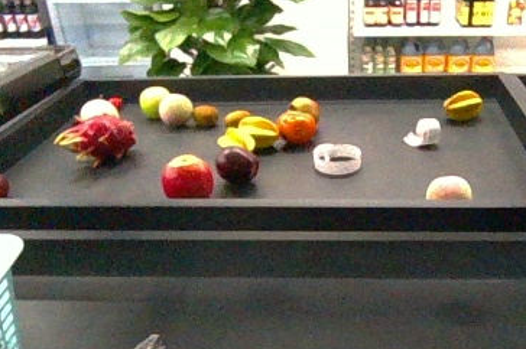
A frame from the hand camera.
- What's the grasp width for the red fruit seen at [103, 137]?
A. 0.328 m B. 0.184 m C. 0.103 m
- C
